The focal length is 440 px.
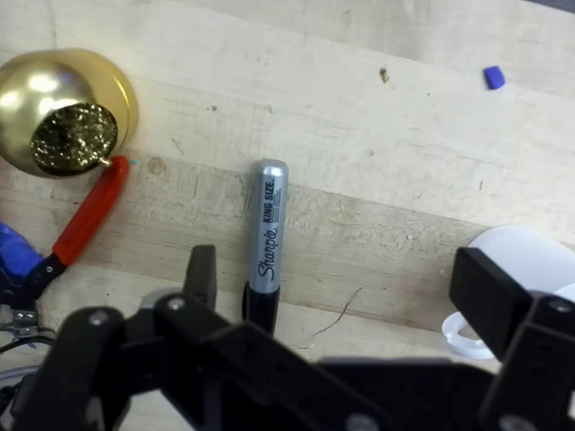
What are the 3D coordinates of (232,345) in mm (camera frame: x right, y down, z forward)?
(-12, 27, 90)

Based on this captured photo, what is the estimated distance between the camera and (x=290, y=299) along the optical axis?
0.329 m

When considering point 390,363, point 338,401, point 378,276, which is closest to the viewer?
point 338,401

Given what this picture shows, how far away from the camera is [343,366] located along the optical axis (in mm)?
96

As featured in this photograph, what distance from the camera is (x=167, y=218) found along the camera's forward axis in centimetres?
29.7

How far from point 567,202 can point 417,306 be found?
0.122 metres

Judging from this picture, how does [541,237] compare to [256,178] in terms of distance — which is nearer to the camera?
[256,178]

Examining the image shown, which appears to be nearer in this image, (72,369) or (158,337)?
(72,369)

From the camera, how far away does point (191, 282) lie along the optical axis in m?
0.127

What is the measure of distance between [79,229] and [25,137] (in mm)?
92

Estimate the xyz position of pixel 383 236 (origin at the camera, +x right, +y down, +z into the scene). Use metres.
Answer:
(0.066, 0.014, 0.313)

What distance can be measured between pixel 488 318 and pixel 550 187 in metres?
0.207

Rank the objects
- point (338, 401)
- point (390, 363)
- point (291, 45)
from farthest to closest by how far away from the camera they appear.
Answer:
point (291, 45) > point (390, 363) > point (338, 401)

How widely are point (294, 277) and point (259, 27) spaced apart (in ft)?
0.557

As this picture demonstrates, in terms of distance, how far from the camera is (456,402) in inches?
3.43

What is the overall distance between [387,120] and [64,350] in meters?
0.237

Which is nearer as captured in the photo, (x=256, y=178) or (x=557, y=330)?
(x=557, y=330)

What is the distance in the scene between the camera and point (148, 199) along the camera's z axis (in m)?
0.290

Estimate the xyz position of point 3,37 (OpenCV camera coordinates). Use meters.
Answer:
(-0.166, -0.104, 0.245)

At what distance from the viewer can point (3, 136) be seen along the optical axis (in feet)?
0.668

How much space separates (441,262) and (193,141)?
194mm

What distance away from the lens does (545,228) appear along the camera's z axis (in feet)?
1.049

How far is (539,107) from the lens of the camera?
285mm
